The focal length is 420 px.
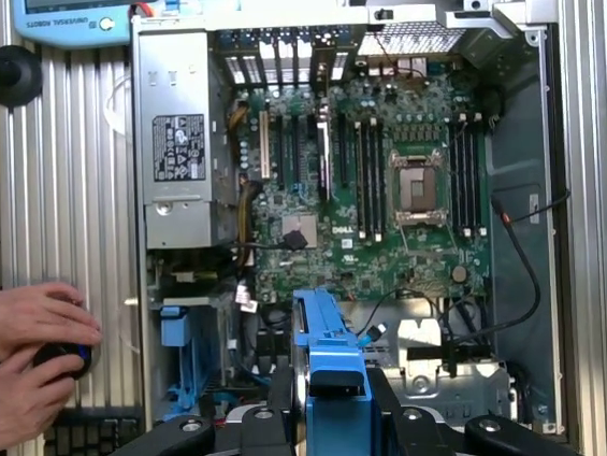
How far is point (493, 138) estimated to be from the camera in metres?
0.543

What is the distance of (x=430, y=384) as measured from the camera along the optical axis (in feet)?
1.560

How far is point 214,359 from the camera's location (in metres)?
0.522

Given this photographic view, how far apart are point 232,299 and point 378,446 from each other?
0.391m

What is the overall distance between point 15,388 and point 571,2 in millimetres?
870

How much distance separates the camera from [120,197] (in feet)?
1.895

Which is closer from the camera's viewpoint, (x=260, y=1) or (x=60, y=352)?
(x=60, y=352)

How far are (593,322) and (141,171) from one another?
0.612m

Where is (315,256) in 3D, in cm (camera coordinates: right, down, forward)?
(1.5, 3.7, 55.6)

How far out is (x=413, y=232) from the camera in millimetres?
557

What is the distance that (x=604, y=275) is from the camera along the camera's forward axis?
58.2 cm

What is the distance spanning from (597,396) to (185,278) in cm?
57.4

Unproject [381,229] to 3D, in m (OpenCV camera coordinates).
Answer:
(0.101, 0.002, 0.550)

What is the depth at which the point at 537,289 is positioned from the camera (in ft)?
1.394

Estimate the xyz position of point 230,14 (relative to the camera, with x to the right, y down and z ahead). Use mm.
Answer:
(-70, -205, 400)

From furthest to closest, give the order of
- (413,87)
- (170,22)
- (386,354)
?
(413,87) > (386,354) > (170,22)

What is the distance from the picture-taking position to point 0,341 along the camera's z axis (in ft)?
1.638

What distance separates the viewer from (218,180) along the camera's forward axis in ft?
1.450

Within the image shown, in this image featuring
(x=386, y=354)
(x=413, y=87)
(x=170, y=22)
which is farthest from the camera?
(x=413, y=87)

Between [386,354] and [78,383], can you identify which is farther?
[78,383]

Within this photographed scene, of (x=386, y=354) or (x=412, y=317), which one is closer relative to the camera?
(x=386, y=354)

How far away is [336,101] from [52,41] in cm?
37.9

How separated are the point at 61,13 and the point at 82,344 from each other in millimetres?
433
